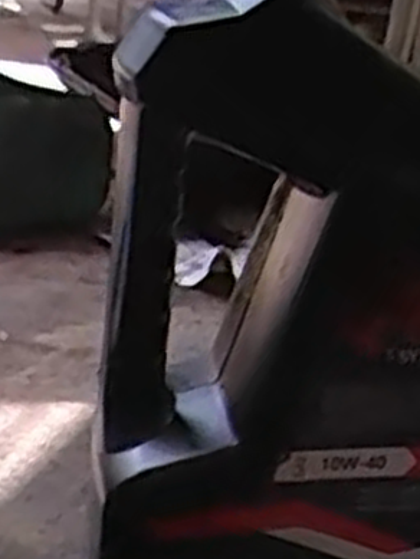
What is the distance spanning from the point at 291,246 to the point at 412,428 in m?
0.08

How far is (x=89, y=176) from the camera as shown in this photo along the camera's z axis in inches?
42.01

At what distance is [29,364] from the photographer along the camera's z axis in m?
0.73

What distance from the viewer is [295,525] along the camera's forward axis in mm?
418

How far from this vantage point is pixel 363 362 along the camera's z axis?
1.312ft

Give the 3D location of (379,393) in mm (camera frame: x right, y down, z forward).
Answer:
(63, 43, 402)

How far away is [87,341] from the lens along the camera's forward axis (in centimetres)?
79.0

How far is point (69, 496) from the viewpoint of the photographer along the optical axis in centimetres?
58.5

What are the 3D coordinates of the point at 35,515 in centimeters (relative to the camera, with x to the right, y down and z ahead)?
(-9.3, 12.5, 56.8)

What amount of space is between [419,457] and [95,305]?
484mm

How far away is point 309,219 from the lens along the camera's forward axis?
0.40 meters

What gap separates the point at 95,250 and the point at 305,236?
1.976 feet

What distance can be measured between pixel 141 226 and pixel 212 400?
7.5 centimetres

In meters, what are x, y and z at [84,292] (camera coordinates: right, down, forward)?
(-0.103, 0.011, 0.893)

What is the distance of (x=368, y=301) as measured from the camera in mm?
392

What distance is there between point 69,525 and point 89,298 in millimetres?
333

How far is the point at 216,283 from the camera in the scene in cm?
95.2
